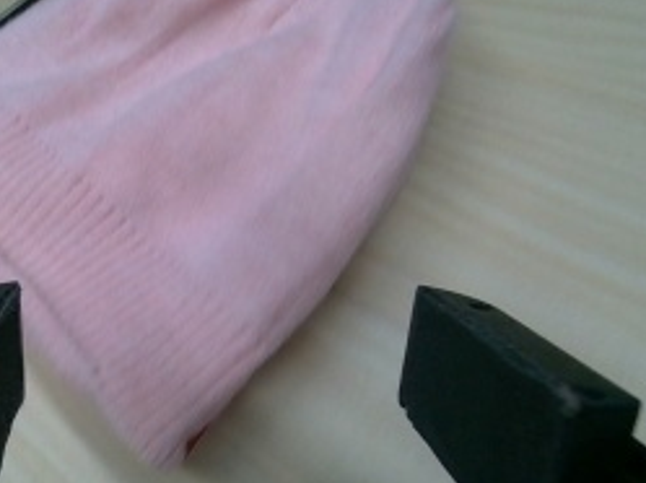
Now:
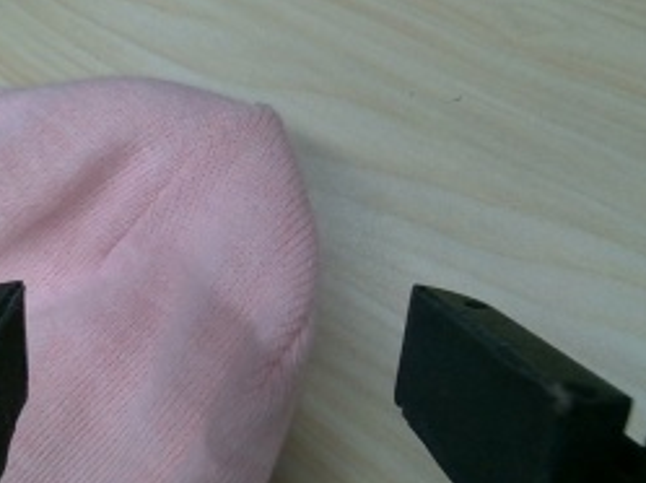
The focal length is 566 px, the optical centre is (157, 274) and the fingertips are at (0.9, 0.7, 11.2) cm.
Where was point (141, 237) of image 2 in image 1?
[302, 8]
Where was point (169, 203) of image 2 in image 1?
out of view
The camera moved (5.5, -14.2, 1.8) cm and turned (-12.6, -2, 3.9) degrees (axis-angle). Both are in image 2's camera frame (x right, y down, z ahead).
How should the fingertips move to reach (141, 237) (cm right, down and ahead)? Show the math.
In image 1: (302, 8)
Lens distortion: small
Corrected for the turn = (302, 8) rotated by (12.6, 2, -3.9) degrees = (320, -181)
Parallax in y = -181 - 237 = -418 px
Pixels from centre = -181 - 274 = -455 px
Depth = (focal length * move down - pixels from centre * move ahead) / parallax = (566 * (-14.2) - (-455) * 1.8) / (-418) = (-8037.2 - (-819)) / (-418) = -7218.2 / (-418) = 17.3 cm
Right of the camera = (x - centre x) * depth / focal length = (141 - 157) * 17.3 / 566 = -0.5 cm
Down from the camera = (y - centre y) * depth / focal length = (237 - 274) * 17.3 / 566 = -1.1 cm
Offset = (right, down, depth) - fingertips = (-0.5, -1.1, 17.3) - (0.9, 0.7, 11.2) = (-1.4, -1.8, 6.1) cm
Is that point where the fingertips would close? no
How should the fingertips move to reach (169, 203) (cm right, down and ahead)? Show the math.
In image 1: out of view, so can't triangulate
Depth ≈ 16.8 cm
Right of the camera = (x - centre x) * depth / focal length = (169 - 157) * 16.8 / 566 = 0.4 cm
Down from the camera = (y - centre y) * depth / focal length = (203 - 274) * 16.8 / 566 = -2.1 cm
Offset = (right, down, depth) - fingertips = (0.4, -2.1, 16.8) - (0.9, 0.7, 11.2) = (-0.5, -2.8, 5.6) cm
Is that point where the fingertips would close? no
